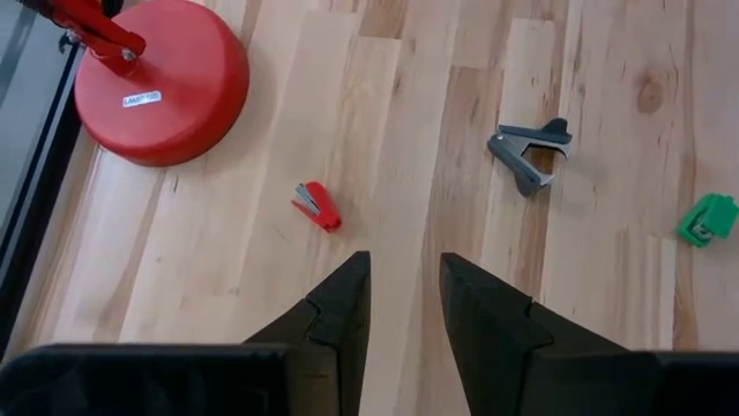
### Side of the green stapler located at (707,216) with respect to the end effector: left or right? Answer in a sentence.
The lateral correction needed for the green stapler located at (707,216) is to the right.

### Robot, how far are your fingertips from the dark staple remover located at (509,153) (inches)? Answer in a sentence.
The separation between the fingertips and the dark staple remover located at (509,153) measures 8in.

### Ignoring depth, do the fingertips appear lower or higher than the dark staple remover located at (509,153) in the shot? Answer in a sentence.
In the shot, the fingertips appear lower than the dark staple remover located at (509,153).

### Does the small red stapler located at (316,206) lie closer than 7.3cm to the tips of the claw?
No.

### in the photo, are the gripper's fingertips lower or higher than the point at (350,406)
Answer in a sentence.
The gripper's fingertips are higher in the photo.

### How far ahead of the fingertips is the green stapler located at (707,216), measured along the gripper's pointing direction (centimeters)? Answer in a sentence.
The forward offset of the green stapler located at (707,216) from the gripper's fingertips along the gripper's pointing direction is 14cm.

